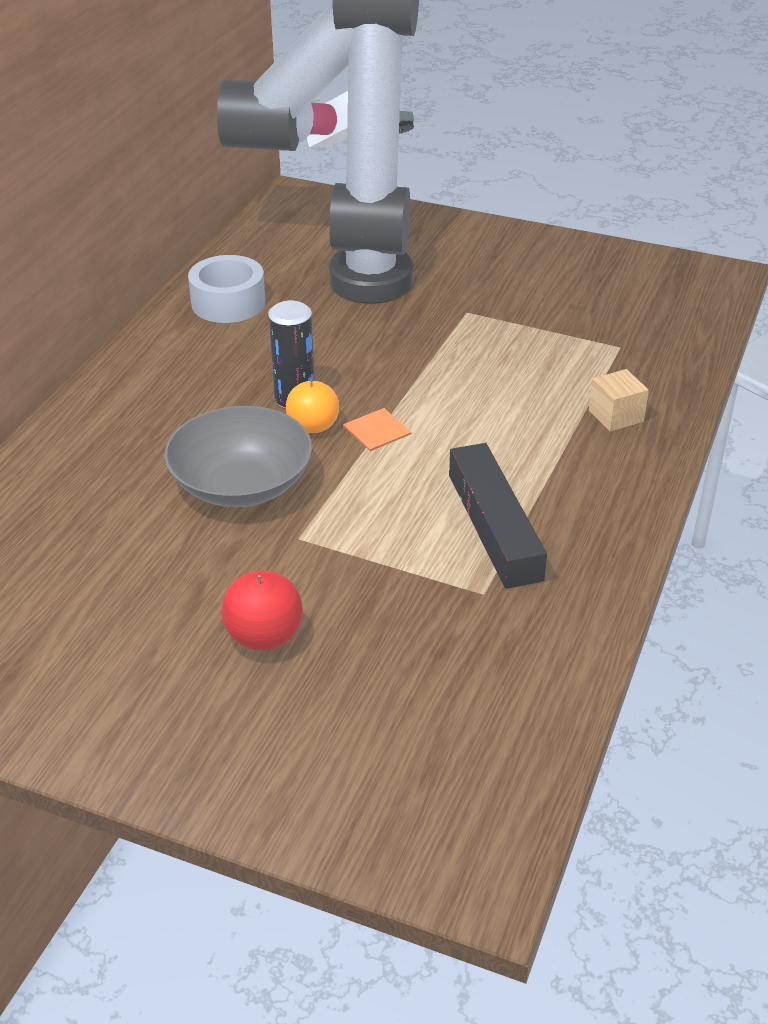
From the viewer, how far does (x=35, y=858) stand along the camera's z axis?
1954mm

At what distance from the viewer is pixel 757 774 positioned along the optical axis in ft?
7.585

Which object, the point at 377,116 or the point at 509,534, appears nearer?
the point at 509,534

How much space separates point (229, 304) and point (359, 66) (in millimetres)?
361

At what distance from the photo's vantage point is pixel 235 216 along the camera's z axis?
205.6 centimetres

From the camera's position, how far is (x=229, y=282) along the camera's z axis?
187.9cm

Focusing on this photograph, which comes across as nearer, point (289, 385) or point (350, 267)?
point (289, 385)

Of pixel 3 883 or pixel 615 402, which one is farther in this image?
pixel 3 883

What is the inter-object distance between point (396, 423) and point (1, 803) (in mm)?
782

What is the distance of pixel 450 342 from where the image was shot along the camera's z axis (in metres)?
1.776

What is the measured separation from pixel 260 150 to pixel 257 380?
0.556m

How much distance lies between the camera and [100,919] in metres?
2.096

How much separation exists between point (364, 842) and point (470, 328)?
858 millimetres

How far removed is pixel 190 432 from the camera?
1.557 metres

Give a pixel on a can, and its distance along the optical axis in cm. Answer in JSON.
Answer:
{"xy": [290, 347], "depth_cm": 159.3}

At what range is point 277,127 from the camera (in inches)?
70.99

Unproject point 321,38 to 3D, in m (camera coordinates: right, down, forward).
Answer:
(-0.083, -0.628, 1.723)

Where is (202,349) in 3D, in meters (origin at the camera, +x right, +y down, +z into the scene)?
(-0.247, -0.221, 1.766)

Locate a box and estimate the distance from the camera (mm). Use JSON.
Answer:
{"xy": [497, 516], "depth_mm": 1433}
